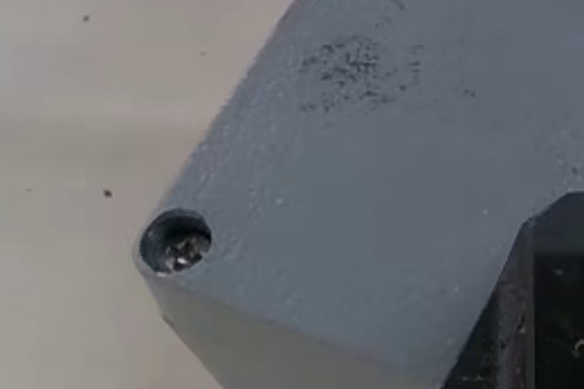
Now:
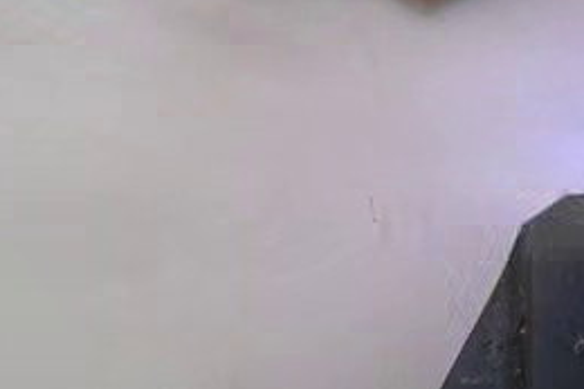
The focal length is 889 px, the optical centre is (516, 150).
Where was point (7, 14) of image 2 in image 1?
out of view
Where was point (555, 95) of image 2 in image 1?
out of view
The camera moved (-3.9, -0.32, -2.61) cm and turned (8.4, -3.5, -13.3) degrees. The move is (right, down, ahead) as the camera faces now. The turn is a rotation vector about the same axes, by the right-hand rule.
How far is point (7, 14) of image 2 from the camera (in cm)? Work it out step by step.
Match in image 1: out of view, so can't triangulate
Estimated depth ≈ 20.7 cm
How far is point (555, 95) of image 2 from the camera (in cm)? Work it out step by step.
Match in image 1: out of view, so can't triangulate
Estimated depth ≈ 22.1 cm
